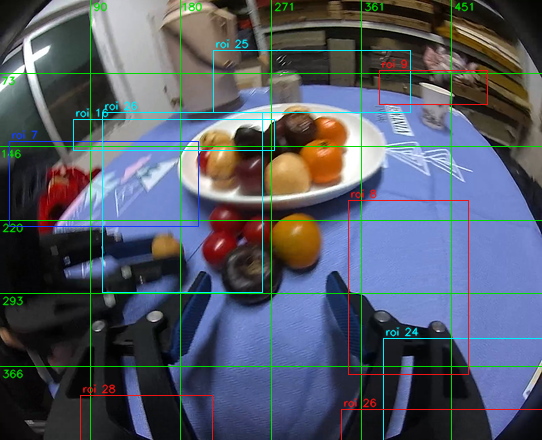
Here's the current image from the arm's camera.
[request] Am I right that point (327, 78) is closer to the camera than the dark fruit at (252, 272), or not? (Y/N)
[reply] N
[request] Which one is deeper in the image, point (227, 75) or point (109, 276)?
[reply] point (227, 75)
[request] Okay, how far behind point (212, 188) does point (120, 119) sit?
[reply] ~831 millimeters
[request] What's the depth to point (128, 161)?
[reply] ~400 millimeters
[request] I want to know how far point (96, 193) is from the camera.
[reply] ~334 millimeters
